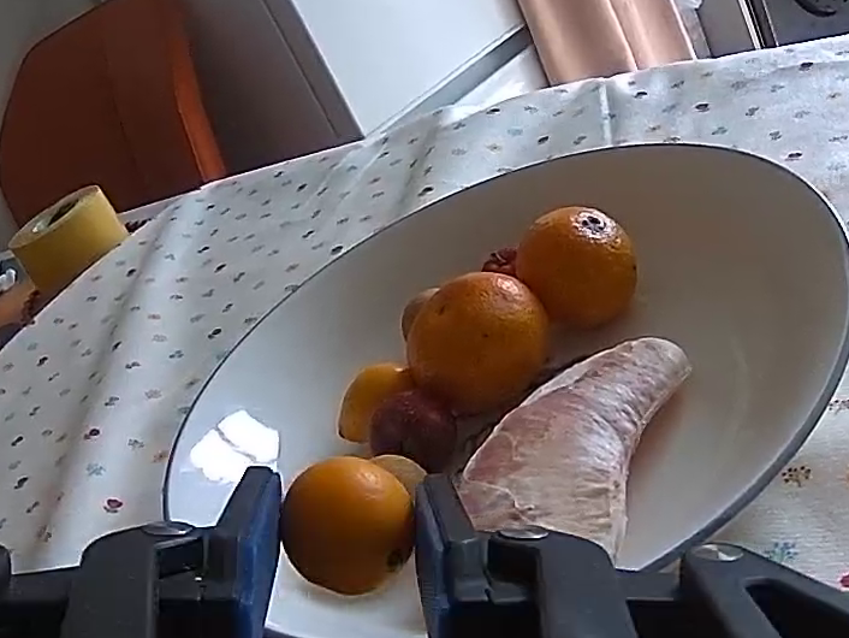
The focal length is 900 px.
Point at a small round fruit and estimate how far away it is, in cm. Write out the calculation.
Location: (343, 514)
Endpoints: (346, 456), (346, 594)
Size in the image = 594 - 456 = 138 px
Real size ~ 2.0 cm
Distance from the camera = focal length * real size / size in the image = 900 * 2.0 / 138 = 13.0 cm
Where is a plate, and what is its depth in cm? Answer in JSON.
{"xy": [744, 259], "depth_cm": 24.0}
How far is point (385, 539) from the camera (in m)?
0.125
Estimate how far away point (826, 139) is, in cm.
31.2
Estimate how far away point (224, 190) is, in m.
0.626
